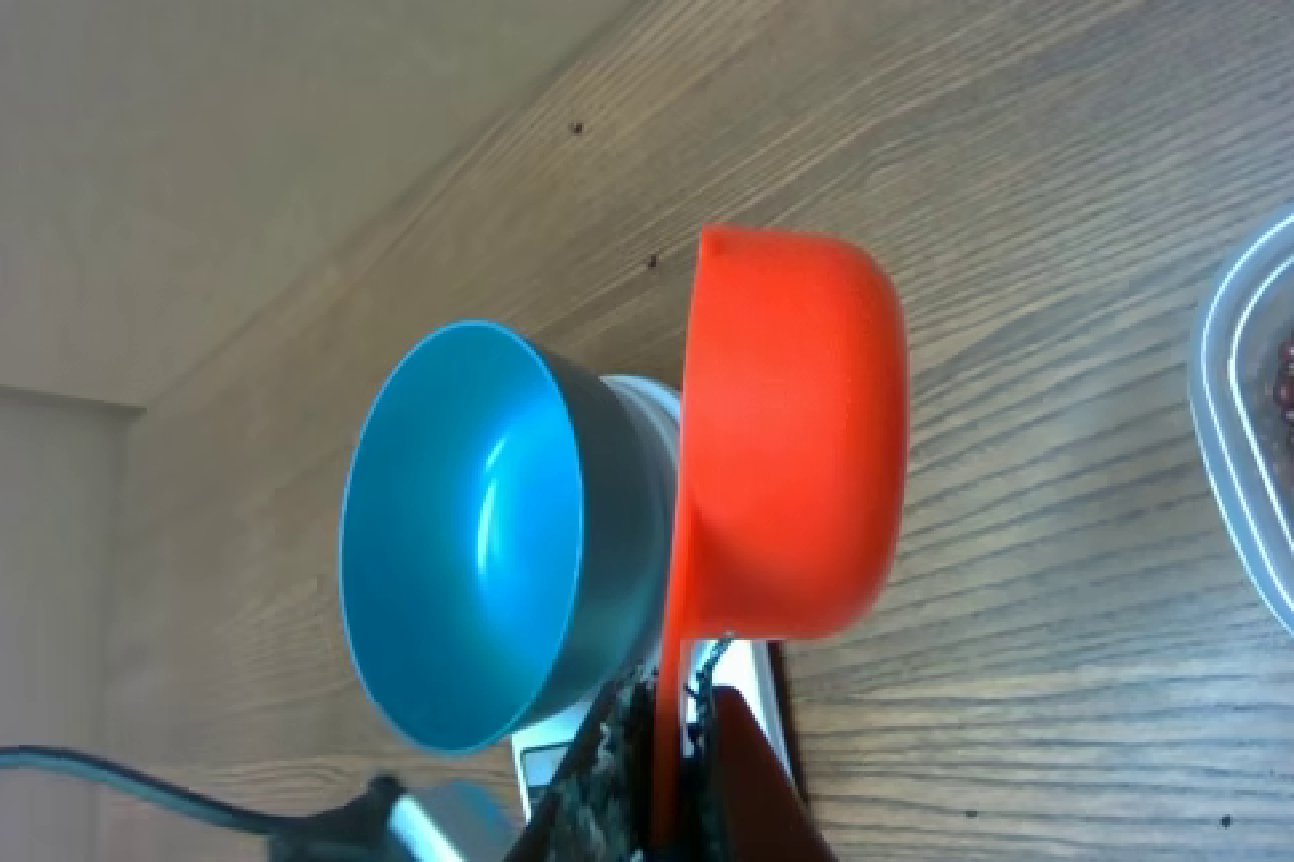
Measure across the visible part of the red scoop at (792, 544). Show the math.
Physical size ≈ 2.3 cm
Edges: (677, 534), (892, 553)
Apparent size = sqrt((892 - 677)^2 + (553 - 534)^2) = 216 px
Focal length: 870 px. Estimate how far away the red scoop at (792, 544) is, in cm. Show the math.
Depth = focal length * physical size / apparent size = 870 * 2.3 / 216 = 9.3 cm
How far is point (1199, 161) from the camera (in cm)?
27.4
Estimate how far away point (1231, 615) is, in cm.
25.0
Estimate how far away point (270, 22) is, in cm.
46.4
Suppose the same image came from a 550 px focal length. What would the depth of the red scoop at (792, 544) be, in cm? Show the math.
Depth = focal length * physical size / apparent size = 550 * 2.3 / 216 = 5.9 cm
